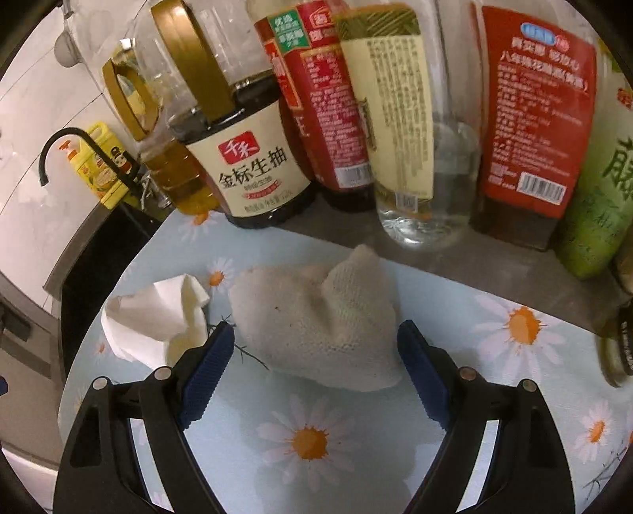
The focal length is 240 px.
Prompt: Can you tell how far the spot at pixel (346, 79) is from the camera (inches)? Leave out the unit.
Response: 4

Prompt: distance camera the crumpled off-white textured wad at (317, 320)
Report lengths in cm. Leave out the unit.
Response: 9

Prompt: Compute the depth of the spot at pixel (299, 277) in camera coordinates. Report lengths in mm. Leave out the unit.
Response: 104

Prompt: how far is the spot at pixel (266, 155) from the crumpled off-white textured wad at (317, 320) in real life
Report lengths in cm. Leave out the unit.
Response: 12

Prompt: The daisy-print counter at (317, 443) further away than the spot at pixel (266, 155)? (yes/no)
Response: no

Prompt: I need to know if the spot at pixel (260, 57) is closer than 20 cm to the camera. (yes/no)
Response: yes

